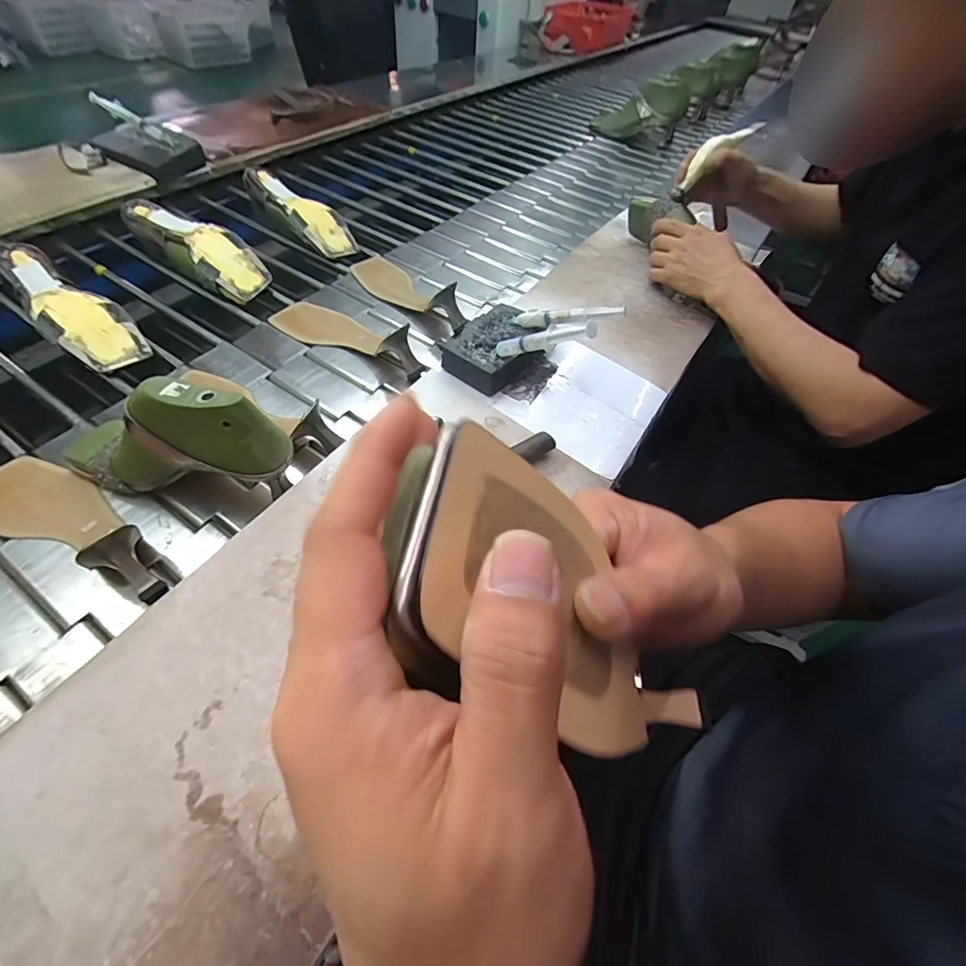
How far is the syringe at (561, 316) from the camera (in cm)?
52.5
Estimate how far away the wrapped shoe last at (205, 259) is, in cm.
69.6
